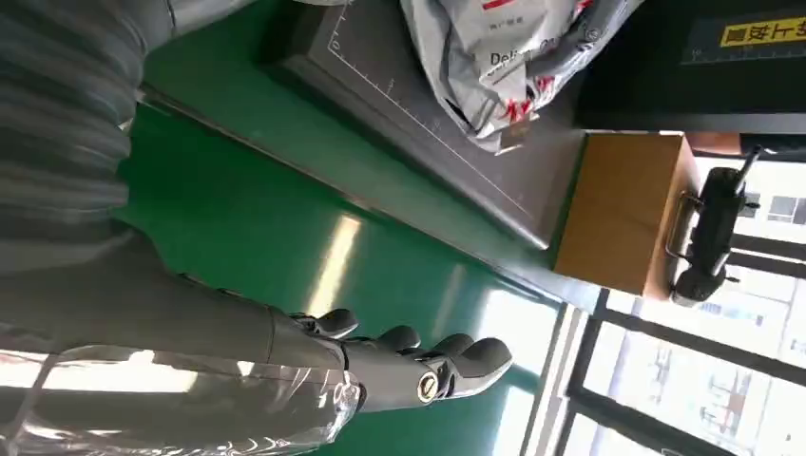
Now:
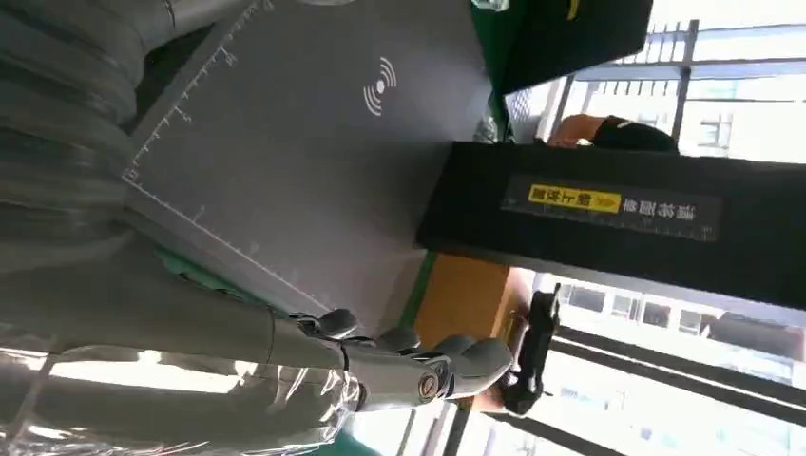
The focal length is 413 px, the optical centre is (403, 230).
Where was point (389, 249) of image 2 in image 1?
[549, 128]
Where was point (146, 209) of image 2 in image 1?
[345, 82]
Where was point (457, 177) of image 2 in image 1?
[618, 40]
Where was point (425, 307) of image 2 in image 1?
[579, 197]
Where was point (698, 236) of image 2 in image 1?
out of view
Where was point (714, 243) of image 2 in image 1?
out of view
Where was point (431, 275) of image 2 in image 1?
[583, 164]
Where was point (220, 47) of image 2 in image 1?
out of view
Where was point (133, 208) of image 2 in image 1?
[335, 81]
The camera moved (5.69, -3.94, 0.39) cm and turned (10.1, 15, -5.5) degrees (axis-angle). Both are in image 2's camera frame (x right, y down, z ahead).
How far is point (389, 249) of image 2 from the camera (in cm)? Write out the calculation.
In image 1: (549, 128)
Lens distortion: small
Without the rotation = (549, 128) rotated by (-10.1, -15, 5.5) degrees = (438, 215)
Shift in x = 438 − 389 = 49 px
Pixels from centre = 438 − 403 = 35 px
Depth = (focal length × move right − pixels from centre × move ahead) ÷ shift = (413 × 5.69 − 35 × 0.39) ÷ 49 = (2349.97 − 13.65) ÷ 49 = 2336.32 ÷ 49 = 47.7 cm
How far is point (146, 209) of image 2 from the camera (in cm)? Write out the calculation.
In image 1: (345, 82)
Lens distortion: small
Without the rotation = (345, 82) rotated by (-10.1, -15, 5.5) degrees = (245, 143)
Shift in x = 245 − 146 = 99 px
Pixels from centre = 245 − 403 = -158 px
Depth = (focal length × move right − pixels from centre × move ahead) ÷ shift = (413 × 5.69 − (-158) × 0.39) ÷ 99 = (2349.97 − (-61.62)) ÷ 99 = 2411.59 ÷ 99 = 24.4 cm
